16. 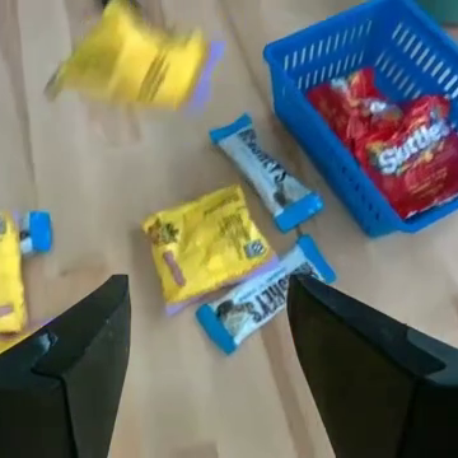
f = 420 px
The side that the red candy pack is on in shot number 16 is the right.
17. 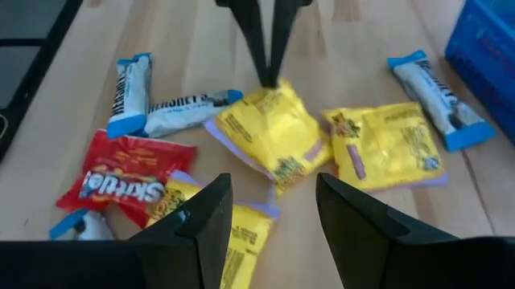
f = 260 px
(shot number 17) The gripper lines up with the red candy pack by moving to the left.
